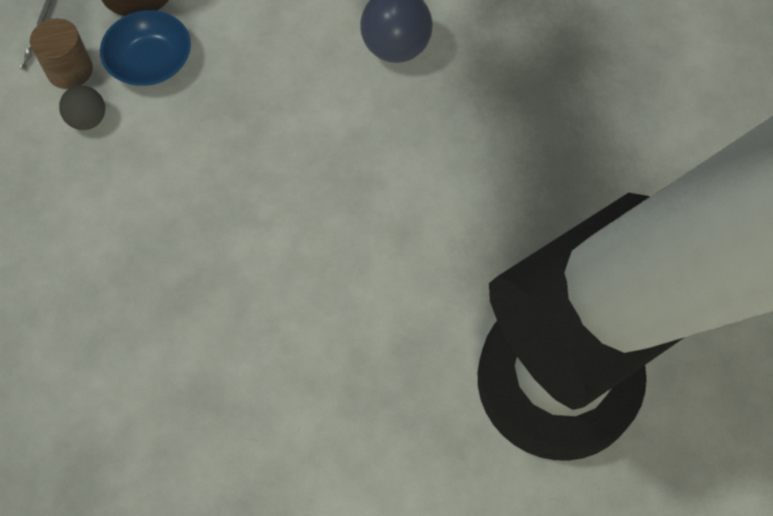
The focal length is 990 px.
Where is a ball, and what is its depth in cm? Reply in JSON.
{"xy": [396, 28], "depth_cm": 87.8}
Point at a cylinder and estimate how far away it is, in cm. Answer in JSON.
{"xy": [61, 53], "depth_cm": 87.7}
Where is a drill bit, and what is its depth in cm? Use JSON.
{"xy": [41, 18], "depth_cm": 94.4}
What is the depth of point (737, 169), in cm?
39.2
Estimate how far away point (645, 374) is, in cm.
77.5
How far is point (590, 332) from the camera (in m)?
0.587
